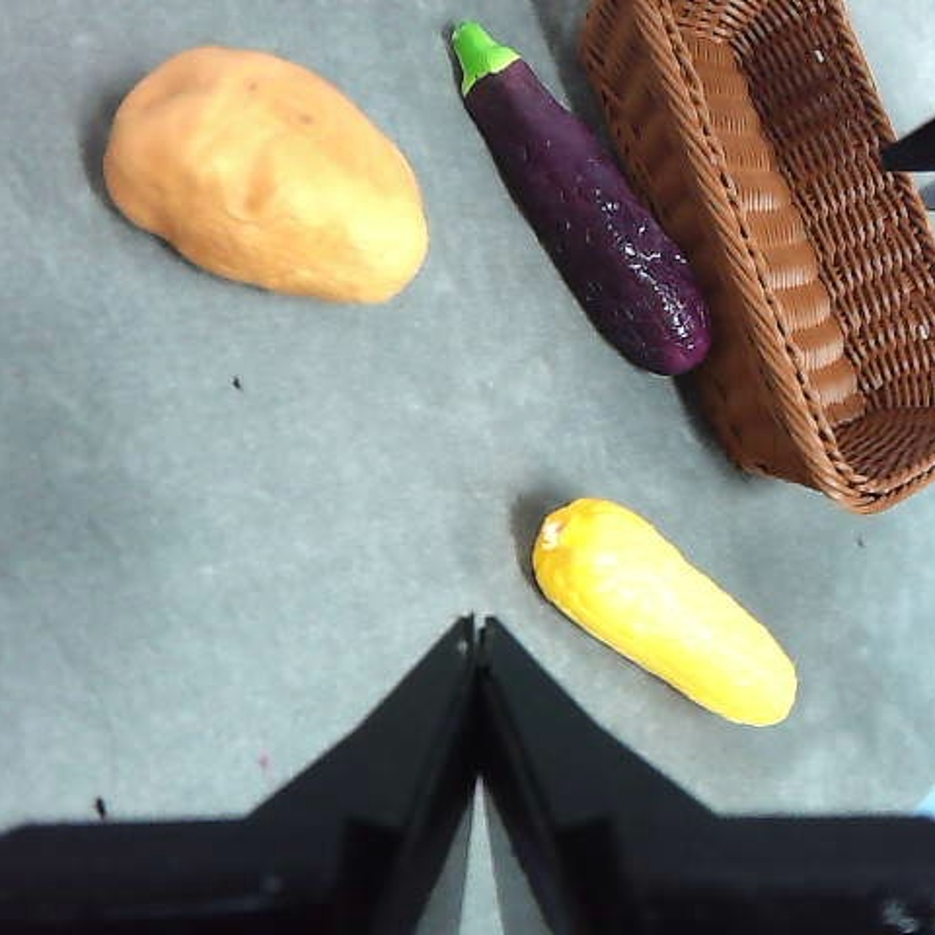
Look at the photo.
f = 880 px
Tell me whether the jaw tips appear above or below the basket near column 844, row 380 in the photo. below
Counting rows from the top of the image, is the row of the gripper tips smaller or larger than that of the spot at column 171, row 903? smaller
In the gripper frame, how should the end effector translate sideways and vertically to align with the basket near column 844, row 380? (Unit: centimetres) right by 19.8 cm, then down by 5.1 cm
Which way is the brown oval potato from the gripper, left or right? left
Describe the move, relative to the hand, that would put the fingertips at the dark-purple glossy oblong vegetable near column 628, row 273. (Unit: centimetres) right by 6.0 cm, then up by 2.2 cm, then forward by 24.0 cm
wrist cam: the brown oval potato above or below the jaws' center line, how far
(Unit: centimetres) up by 6.6 cm
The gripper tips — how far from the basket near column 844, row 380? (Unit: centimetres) 40.5 cm
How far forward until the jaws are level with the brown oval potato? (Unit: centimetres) 13.0 cm
